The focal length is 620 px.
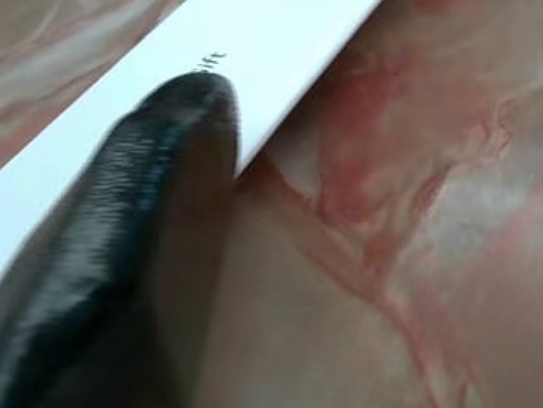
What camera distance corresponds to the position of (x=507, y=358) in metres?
0.115

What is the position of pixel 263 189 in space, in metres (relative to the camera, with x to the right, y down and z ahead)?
(-0.002, -0.004, 0.175)

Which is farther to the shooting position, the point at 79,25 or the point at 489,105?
the point at 79,25

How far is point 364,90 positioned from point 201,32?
0.053m

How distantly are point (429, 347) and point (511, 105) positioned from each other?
73 millimetres

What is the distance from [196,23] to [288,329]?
89 millimetres

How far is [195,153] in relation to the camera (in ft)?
0.247

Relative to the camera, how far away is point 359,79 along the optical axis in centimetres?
19.2

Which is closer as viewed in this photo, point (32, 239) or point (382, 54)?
point (32, 239)

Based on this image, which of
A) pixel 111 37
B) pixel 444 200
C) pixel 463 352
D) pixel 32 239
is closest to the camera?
pixel 32 239

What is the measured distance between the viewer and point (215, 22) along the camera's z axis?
17.0 centimetres

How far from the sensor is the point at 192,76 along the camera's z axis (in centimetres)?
9.3

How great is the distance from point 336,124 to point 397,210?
0.043m

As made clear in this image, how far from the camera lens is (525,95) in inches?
6.28

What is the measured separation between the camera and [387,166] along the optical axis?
162mm

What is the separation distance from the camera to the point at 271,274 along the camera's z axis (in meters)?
0.153

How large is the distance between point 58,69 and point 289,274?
194 mm

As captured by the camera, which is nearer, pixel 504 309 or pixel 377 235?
pixel 504 309

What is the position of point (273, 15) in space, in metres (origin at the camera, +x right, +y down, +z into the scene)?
(0.000, -0.050, 0.160)

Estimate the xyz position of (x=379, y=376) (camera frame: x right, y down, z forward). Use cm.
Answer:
(2.1, 3.4, 12.4)

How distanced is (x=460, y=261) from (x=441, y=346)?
0.021 m

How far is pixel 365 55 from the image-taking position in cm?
20.0

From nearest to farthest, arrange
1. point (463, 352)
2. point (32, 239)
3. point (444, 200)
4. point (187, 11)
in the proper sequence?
point (32, 239) < point (463, 352) < point (444, 200) < point (187, 11)
